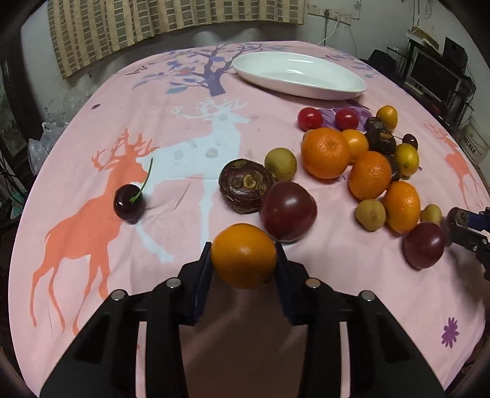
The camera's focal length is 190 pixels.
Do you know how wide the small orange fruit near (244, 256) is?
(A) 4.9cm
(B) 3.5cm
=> B
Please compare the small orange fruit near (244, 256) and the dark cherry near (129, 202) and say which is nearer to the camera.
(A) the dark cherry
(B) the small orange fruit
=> B
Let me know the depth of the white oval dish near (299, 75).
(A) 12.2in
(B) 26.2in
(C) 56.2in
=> A
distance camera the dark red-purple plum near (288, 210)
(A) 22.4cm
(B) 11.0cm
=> B
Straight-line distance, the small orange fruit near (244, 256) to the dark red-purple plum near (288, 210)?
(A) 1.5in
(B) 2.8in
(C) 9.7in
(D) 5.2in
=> A
